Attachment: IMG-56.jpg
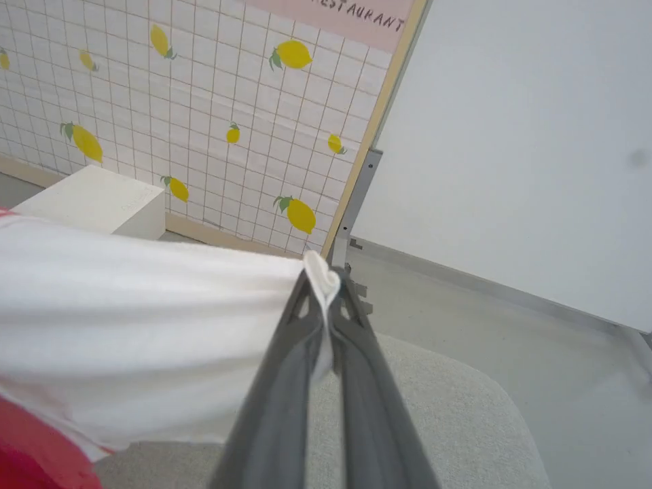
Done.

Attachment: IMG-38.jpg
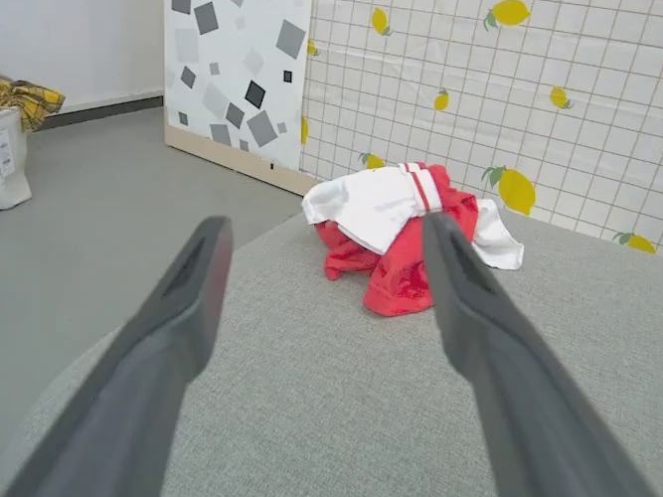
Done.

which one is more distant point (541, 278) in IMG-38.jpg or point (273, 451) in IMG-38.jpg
point (541, 278) in IMG-38.jpg

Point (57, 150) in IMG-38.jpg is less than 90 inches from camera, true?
yes

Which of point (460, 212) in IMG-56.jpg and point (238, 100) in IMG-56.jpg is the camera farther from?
point (460, 212) in IMG-56.jpg

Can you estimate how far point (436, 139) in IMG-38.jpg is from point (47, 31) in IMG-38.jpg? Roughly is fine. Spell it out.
fifty-two inches

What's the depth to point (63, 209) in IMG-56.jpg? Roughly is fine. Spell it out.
twenty-nine inches

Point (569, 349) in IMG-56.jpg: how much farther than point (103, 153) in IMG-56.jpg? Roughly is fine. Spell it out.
eleven inches

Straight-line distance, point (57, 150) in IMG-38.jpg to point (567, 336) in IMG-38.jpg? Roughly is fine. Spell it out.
sixty-four inches

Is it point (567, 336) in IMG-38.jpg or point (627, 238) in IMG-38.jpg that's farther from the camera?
point (627, 238) in IMG-38.jpg

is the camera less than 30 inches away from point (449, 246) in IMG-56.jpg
no

